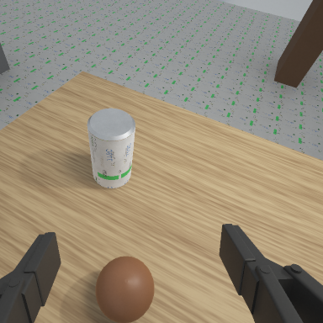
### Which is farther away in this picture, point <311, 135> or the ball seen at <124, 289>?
point <311, 135>

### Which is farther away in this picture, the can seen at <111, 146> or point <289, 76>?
point <289, 76>

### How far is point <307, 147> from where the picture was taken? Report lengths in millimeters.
approx. 1822 millimeters

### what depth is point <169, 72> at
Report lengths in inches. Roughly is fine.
approx. 88 inches

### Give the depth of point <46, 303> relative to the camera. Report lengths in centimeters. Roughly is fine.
approx. 27 centimeters

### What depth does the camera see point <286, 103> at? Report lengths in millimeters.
approx. 2176 millimeters

